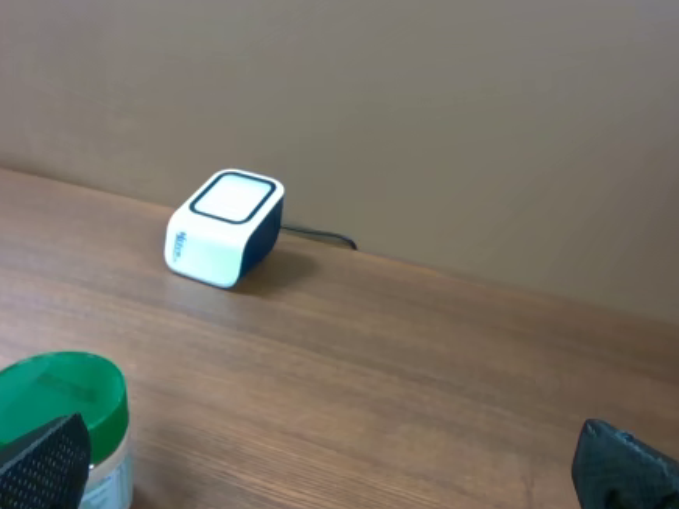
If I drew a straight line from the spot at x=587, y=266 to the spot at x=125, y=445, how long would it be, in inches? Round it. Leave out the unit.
21
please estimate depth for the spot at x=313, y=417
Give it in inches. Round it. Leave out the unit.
15
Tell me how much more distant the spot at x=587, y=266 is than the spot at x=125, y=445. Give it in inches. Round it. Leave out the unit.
13
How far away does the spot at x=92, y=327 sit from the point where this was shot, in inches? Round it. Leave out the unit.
17
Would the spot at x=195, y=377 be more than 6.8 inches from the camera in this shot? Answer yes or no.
Yes
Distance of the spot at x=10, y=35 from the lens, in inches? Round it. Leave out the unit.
26
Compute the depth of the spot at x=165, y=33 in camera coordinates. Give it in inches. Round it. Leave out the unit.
24
